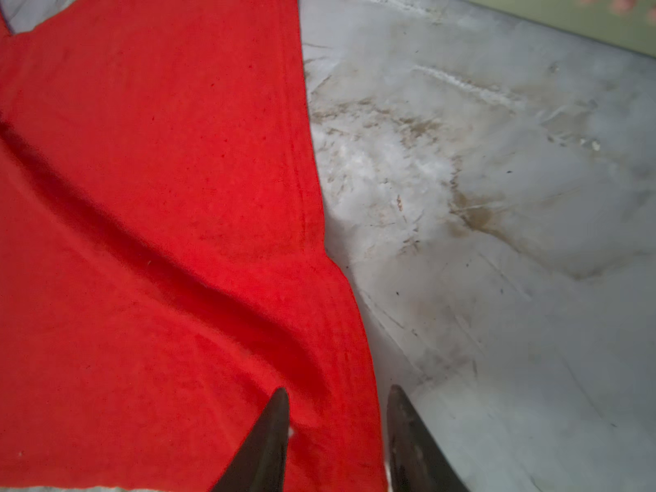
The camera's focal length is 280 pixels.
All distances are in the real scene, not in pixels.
The distance separating point x=404, y=109 and point x=46, y=133 is roughly 36.2 cm.
The distance separating point x=571, y=210 and point x=215, y=111 is roughly 24.1 cm.
The distance separating point x=618, y=57 and point x=212, y=151 is roughly 24.9 cm.
Point x=322, y=164 and point x=571, y=210 differ in depth, and the closer of them is point x=571, y=210.
